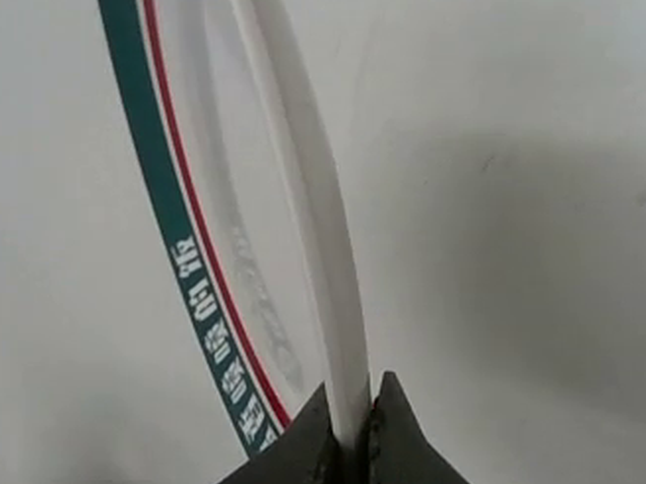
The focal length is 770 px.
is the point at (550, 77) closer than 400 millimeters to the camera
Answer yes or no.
Yes.
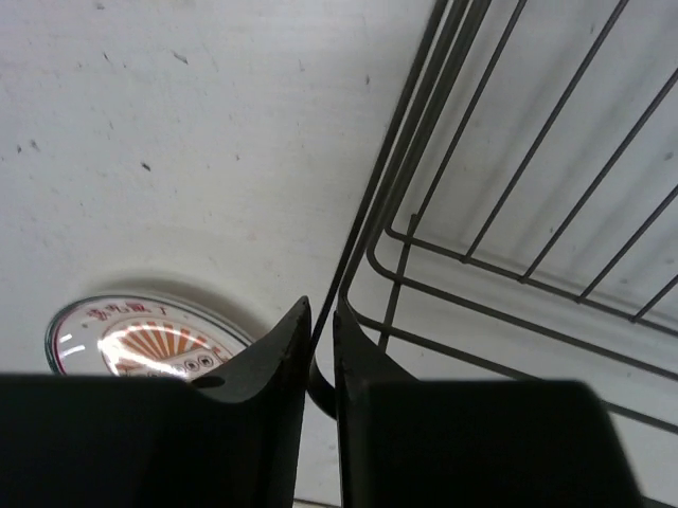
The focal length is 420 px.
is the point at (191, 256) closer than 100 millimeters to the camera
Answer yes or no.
No.
